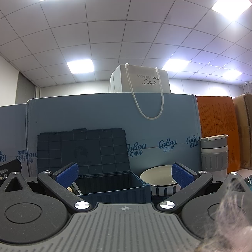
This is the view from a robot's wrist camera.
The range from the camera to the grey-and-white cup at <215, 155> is 12.4 inches.
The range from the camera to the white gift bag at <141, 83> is 15.1 inches.
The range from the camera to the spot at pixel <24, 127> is 12.0 inches.
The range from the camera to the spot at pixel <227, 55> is 105.0 inches.
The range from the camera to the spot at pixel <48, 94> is 152.5 inches.
